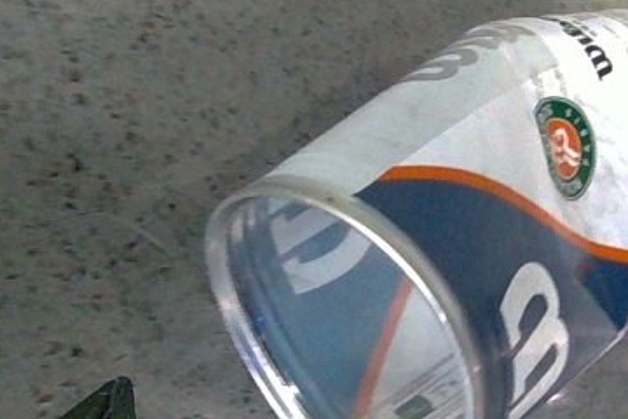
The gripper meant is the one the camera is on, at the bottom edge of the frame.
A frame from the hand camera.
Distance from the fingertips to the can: 3 cm.
